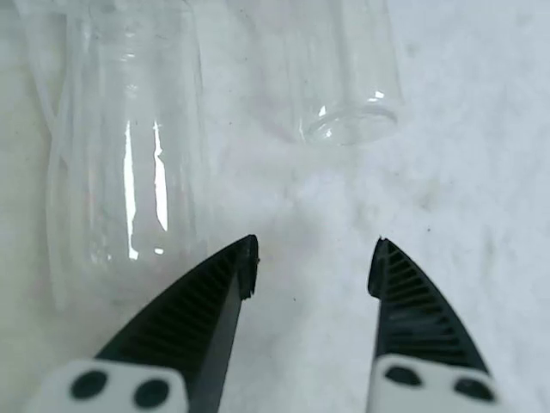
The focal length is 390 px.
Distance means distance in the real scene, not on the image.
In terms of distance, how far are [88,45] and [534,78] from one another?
0.219 meters

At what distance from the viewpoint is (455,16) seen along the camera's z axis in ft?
0.676

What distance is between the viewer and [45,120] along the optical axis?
0.152 m

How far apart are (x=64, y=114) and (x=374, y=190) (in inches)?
5.18

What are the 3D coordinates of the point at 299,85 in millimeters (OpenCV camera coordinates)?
(8, -55, 176)

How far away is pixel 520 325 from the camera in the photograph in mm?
170

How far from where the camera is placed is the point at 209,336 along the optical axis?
0.298 feet

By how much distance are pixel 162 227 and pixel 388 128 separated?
11.0 cm

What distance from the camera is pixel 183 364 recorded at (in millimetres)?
82

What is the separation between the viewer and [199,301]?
0.103 metres

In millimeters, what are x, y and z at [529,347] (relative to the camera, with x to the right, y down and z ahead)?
(107, 61, 168)

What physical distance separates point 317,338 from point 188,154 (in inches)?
3.55

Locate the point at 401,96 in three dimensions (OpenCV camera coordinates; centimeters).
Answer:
(5.7, -5.3, 18.6)

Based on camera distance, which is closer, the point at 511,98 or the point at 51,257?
the point at 51,257

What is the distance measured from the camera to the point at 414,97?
188mm

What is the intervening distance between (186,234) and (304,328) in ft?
0.194

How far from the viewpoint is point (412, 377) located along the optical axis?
0.074m

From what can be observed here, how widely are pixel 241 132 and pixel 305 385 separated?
0.345 ft

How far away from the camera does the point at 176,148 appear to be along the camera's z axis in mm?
158
